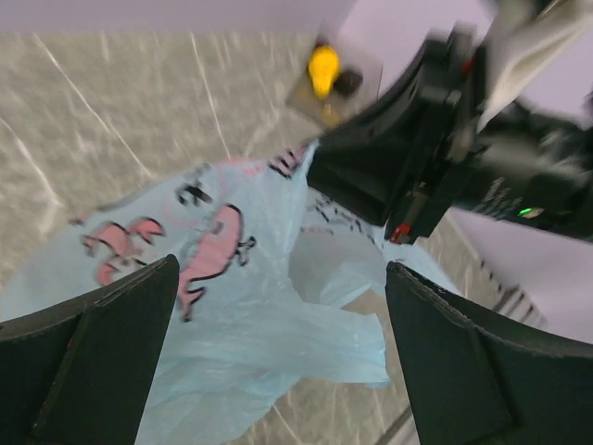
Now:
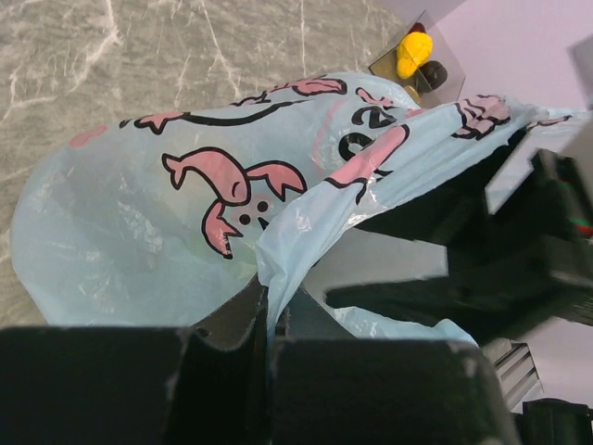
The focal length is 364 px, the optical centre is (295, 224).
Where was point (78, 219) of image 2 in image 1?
hidden
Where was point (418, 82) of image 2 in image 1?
[338, 92]
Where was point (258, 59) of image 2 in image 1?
[178, 154]
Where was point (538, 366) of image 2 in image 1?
[535, 304]
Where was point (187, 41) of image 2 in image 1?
[113, 171]
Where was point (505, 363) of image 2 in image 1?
[497, 315]
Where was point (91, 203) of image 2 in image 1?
hidden
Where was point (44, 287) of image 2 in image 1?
hidden
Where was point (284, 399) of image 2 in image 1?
on the gripper
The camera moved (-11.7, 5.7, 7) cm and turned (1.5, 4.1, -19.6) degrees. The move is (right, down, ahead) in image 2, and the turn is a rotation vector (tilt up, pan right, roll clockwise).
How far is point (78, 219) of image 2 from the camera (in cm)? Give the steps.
In image 1: hidden, so can't triangulate
Estimated depth ≈ 22.8 cm
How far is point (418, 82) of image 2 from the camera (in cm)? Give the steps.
In image 1: (338, 92)
Lens distortion: small
Corrected for the turn = (338, 92) rotated by (-1.5, -4.1, 19.6) degrees = (351, 121)
Parallax in x = 351 - 418 = -67 px
Pixels from centre = 351 - 295 = 56 px
Depth = (focal length × move right - pixels from centre × move ahead) / parallax = (364 × (-11.7) - 56 × 7) / (-67) = (-4258.8 - 392) / (-67) = -4650.8 / (-67) = 69.4 cm
